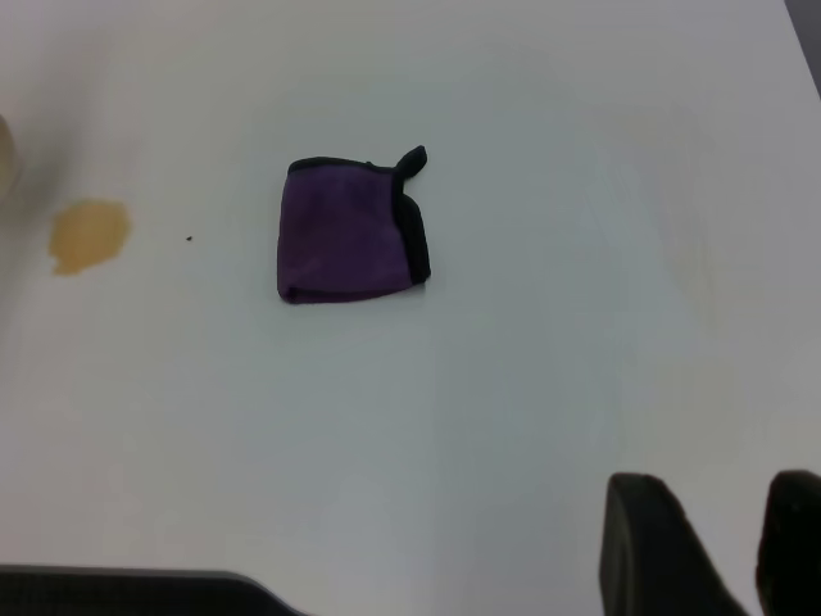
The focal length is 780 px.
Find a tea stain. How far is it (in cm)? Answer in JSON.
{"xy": [90, 234], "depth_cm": 59.4}
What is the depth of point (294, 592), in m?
0.455
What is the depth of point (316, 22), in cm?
73.1
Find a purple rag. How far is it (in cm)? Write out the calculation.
Position in the image: (352, 231)
Opposite edges: (280, 227), (421, 223)
Apparent span = sqrt((421 - 280)^2 + (227 - 223)^2) = 141 px
Actual span: about 10.6 cm
Distance from the camera = focal length * actual span / apparent span = 780 * 10.6 / 141 = 58.6 cm
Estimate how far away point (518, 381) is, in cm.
53.0
